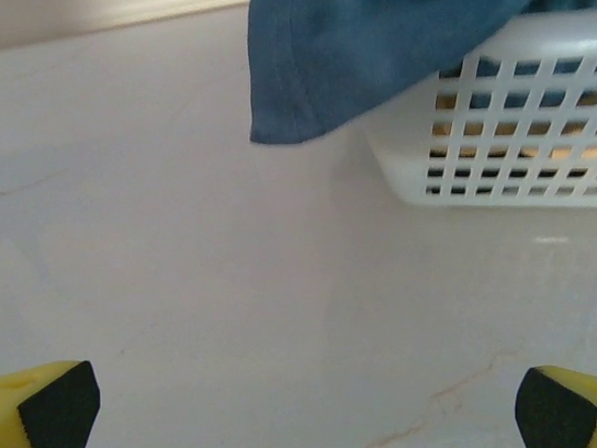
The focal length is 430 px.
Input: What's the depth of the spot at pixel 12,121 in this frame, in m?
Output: The depth is 0.333 m.
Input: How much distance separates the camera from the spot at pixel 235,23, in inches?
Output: I'd say 15.2 in.
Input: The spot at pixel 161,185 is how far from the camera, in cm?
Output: Around 25.2 cm.
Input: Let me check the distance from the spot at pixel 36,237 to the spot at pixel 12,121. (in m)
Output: About 0.149 m.
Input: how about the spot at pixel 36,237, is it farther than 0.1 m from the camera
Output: Yes.
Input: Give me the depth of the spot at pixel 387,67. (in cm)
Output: The camera is 10.9 cm from the spot at pixel 387,67.
